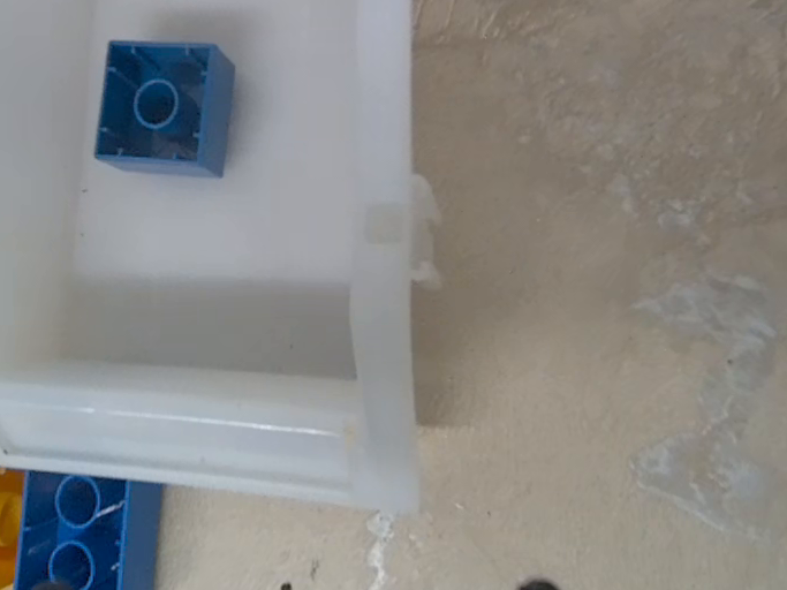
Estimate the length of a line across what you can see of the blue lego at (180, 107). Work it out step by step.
Physical size ≈ 3.6 cm
Edges: (102, 99), (229, 113)
Apparent size = √((229 - 102)² + (113 - 99)²) = 128 px
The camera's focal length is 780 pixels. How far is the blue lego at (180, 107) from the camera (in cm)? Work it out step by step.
Depth = focal length · physical size / apparent size = 780 · 3.6 / 128 = 21.9 cm
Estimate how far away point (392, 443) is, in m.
0.163
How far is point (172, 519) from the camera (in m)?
0.224
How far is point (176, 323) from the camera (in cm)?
22.7
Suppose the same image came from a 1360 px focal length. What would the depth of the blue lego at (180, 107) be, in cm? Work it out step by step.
Depth = focal length · physical size / apparent size = 1360 · 3.6 / 128 = 38.2 cm
